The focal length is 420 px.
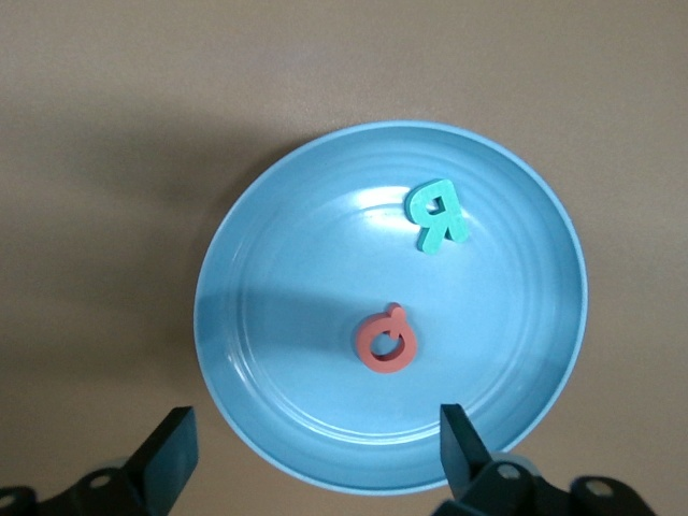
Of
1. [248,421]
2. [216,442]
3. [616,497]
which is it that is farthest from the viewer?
[216,442]

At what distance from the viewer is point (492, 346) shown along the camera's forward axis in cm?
23.4

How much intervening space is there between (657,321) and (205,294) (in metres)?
0.26

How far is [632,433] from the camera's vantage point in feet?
0.86

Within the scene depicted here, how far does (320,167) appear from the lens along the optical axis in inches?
7.66

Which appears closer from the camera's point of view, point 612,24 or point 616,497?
point 616,497

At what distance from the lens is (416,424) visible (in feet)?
0.79

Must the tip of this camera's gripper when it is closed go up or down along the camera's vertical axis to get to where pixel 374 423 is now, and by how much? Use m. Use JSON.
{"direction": "down", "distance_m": 0.034}

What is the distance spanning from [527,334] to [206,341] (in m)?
0.17

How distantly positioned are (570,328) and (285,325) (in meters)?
0.15

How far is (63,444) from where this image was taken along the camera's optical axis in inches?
9.06

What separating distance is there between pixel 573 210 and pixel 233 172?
0.18m

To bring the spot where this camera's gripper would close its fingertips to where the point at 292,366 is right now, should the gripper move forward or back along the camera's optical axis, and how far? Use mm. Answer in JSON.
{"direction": "forward", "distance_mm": 62}

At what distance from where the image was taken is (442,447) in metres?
0.14

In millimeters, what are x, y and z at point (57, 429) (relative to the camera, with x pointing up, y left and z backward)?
(-94, 160, -228)

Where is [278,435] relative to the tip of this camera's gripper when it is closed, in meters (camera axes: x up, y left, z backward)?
(-0.035, 0.025, -0.059)

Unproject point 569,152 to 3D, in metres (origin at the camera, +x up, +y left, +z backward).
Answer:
(0.057, -0.118, -0.219)

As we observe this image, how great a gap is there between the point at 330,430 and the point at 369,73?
0.625 feet

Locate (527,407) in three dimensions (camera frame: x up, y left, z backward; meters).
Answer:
(-0.082, -0.099, -0.227)

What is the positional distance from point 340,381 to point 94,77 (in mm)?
193

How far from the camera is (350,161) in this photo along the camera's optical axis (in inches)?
7.82

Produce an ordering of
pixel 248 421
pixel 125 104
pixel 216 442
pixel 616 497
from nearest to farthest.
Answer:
pixel 616 497, pixel 125 104, pixel 248 421, pixel 216 442

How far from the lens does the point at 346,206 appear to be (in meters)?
0.21

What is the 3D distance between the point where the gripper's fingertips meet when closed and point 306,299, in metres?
0.07

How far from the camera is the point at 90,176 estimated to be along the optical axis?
200 millimetres

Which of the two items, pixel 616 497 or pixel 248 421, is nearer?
pixel 616 497
